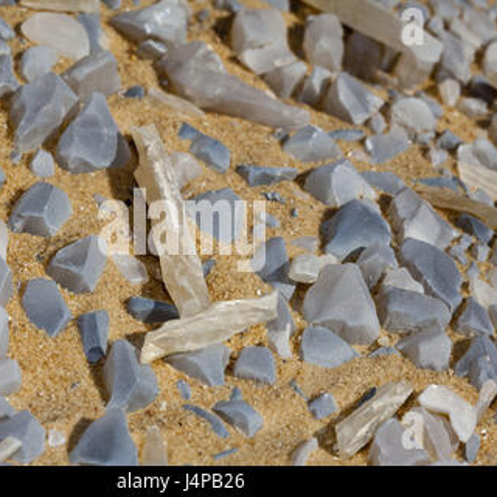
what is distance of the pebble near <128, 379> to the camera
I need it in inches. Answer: 18.3 inches.
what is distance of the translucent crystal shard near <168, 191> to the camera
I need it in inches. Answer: 20.4 inches.
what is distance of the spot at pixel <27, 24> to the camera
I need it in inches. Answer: 22.8 inches.
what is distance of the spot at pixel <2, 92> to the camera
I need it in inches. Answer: 21.6 inches.
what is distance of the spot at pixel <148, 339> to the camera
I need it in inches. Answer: 18.6 inches.
